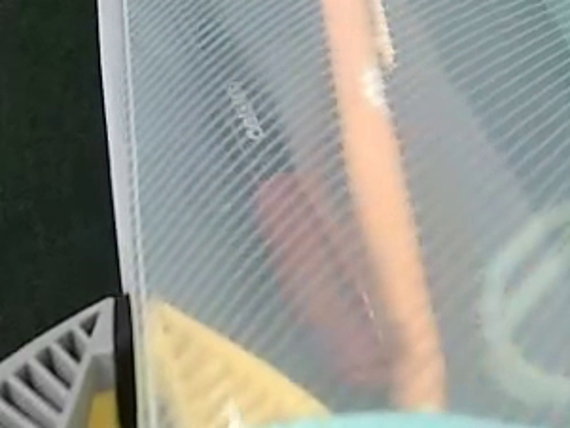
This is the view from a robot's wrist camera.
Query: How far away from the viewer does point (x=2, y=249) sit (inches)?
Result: 7.5 in
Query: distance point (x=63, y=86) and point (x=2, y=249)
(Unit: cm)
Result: 4.0 cm
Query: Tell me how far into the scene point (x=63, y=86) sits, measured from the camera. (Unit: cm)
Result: 19.4 cm
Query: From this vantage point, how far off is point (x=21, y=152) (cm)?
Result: 19.3 cm
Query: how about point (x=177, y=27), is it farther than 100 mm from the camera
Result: Yes
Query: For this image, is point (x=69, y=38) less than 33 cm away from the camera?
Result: Yes
